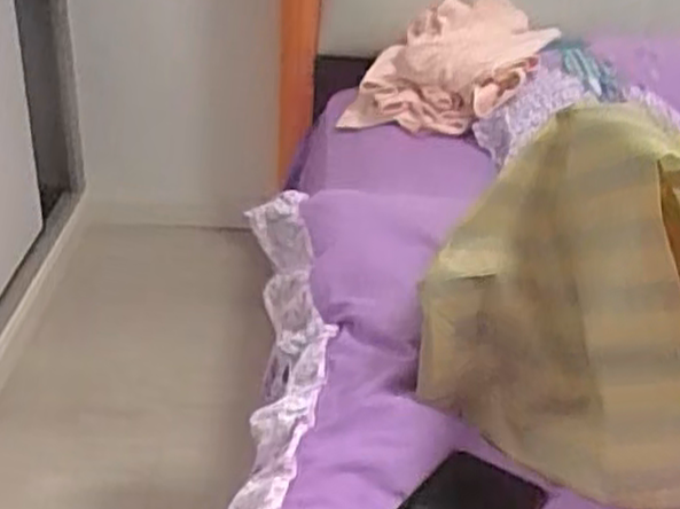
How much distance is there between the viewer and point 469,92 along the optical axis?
143.6 cm

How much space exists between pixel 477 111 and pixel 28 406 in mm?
875

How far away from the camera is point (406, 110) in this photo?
1.43 metres

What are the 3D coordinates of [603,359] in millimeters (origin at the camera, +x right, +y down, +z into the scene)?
(176, 70, 573)

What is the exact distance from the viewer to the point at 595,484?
0.60 meters

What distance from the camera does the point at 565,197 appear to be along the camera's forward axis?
63.9cm

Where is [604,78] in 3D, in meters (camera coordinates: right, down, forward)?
(0.436, -0.290, 1.416)

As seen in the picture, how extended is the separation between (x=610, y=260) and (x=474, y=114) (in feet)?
3.06

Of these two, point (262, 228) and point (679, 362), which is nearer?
point (679, 362)

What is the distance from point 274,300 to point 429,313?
0.710ft

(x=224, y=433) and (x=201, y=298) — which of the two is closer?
(x=224, y=433)

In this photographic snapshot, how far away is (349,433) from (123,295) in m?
1.17

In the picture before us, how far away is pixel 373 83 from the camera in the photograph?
1464 millimetres

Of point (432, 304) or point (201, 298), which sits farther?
point (201, 298)

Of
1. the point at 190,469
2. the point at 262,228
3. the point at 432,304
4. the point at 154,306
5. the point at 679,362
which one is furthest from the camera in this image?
the point at 154,306

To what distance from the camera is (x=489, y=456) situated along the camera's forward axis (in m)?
0.65

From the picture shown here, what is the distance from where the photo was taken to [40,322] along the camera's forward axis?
62.26 inches

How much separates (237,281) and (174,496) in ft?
2.06

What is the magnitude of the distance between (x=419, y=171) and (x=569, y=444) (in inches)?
36.08

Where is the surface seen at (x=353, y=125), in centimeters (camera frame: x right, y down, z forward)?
(2.4, -21.6, 146.9)

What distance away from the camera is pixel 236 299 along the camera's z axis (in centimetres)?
176.6

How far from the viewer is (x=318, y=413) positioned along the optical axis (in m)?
0.68

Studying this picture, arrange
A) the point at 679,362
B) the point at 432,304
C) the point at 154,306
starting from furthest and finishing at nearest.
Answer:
the point at 154,306
the point at 432,304
the point at 679,362
